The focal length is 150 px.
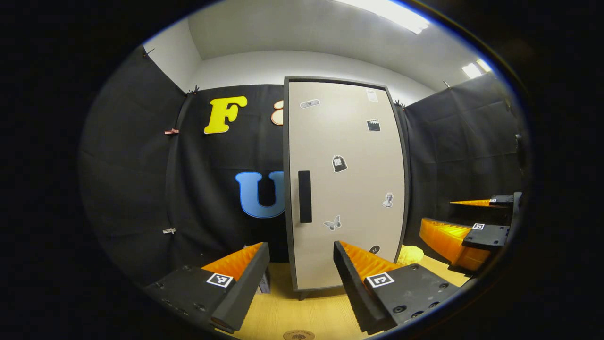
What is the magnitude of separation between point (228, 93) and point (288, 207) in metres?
1.005

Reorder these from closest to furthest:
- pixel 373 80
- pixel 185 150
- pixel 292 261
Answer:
pixel 292 261 < pixel 185 150 < pixel 373 80

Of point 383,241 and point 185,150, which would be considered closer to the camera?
point 383,241

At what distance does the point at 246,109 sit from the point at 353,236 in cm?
96.5

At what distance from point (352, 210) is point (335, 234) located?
86 mm

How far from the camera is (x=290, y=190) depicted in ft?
1.235

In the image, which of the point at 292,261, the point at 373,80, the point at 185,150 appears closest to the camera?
the point at 292,261

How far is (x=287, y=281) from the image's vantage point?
555mm

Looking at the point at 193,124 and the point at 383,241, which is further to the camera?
the point at 193,124

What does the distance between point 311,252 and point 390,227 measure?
0.249 meters

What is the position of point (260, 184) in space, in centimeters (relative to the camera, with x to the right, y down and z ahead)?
(-22.0, 8.1, 81.9)

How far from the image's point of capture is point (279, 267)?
706mm

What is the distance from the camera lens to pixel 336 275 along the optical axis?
14.03 inches

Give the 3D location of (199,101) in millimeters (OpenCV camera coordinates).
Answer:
(-733, -585, 815)

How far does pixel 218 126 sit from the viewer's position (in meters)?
0.817

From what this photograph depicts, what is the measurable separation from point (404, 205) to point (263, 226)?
72.1 cm

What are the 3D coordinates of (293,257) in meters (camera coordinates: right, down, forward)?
(-0.018, 0.272, 0.358)

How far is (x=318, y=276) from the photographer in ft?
1.167

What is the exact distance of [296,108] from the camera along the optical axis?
15.56 inches

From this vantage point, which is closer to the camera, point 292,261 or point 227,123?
point 292,261

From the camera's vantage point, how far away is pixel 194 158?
2.515ft

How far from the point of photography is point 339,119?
39.0 centimetres

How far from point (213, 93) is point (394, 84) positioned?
1.599 metres
